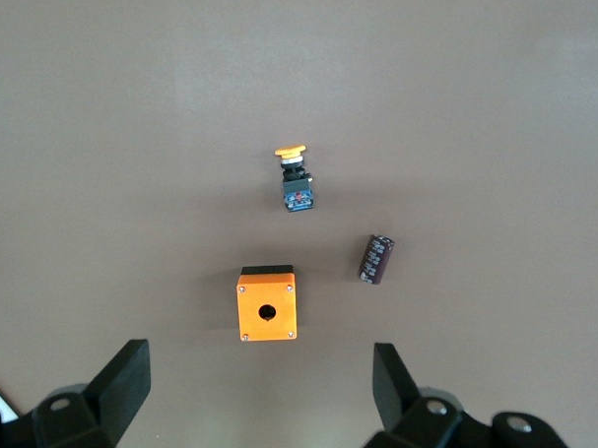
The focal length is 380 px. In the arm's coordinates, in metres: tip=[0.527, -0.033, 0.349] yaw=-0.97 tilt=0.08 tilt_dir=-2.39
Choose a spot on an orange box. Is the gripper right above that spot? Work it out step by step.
Orange box: at (266, 288)
Where the gripper would land: (276, 207)
Error right in the picture ≈ -0.013 m
Error up in the picture ≈ -0.091 m
Picture right, in the arm's axes = (cos(yaw), sin(yaw)) = (cos(-0.97), sin(-0.97)) = (0.565, -0.825)
Picture up, in the arm's axes = (-sin(yaw), cos(yaw)) = (0.825, 0.565)
Move = error right * picture right + error up * picture up = -0.013 * (0.565, -0.825) + (-0.091) * (0.825, 0.565) = (-0.082, -0.041) m
Target = tip + move = (0.527, -0.033) + (-0.082, -0.041) = (0.445, -0.074) m
Length of the move = sqrt((-0.082)^2 + (-0.041)^2) = 0.092 m
Lined up (within 0.02 m)? 0.092 >= 0.02, so no
